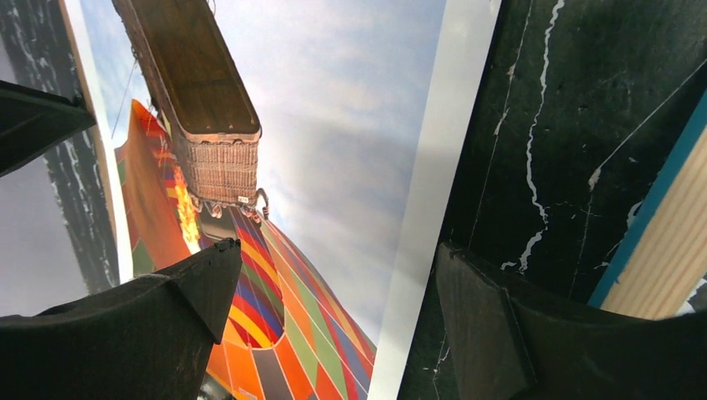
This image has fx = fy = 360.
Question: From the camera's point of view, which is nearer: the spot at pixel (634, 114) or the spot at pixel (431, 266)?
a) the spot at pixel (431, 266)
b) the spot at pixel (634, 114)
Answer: b)

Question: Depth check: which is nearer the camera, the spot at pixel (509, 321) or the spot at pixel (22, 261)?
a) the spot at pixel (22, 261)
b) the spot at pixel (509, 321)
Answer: b)

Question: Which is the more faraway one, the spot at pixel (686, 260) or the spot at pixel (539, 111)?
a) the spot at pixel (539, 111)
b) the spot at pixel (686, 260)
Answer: a)

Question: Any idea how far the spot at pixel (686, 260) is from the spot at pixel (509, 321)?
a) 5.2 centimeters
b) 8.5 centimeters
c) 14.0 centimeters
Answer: a)

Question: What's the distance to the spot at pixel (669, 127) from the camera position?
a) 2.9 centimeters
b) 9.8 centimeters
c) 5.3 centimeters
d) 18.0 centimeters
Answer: b)

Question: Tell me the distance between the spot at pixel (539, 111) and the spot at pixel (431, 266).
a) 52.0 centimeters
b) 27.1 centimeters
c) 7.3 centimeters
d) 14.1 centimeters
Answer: c)

